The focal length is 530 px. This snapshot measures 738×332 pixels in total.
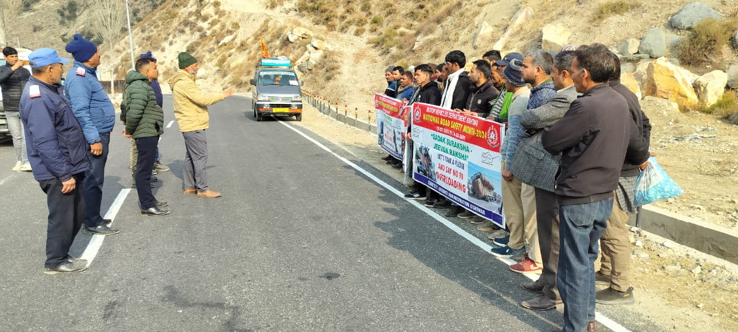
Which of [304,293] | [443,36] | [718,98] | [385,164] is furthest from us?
[443,36]

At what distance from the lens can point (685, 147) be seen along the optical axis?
437 inches

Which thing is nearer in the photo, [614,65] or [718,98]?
[614,65]

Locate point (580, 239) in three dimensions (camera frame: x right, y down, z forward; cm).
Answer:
(138, 48, 345)

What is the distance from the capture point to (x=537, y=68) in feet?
14.4

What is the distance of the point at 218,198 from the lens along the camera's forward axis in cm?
763

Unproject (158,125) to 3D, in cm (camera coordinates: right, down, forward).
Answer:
(-279, -53, 701)

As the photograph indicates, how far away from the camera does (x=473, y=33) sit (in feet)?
103

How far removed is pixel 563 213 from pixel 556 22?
24.1 metres

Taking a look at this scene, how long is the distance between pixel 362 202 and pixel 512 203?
8.97ft

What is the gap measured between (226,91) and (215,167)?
3.07m

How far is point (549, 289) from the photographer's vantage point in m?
4.20

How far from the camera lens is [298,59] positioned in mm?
43192

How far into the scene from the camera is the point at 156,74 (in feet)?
24.5

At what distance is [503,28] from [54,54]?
2737cm

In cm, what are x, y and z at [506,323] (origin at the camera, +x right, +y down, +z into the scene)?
(102, 117, 392)

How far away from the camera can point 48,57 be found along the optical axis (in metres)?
4.76

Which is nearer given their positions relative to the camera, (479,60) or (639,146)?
(639,146)

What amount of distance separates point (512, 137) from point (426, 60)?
93.4ft

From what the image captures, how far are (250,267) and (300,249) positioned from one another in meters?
0.65

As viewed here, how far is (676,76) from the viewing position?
48.8ft

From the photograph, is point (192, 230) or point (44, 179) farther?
point (192, 230)

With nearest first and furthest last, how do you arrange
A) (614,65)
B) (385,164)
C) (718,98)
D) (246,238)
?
(614,65) → (246,238) → (385,164) → (718,98)
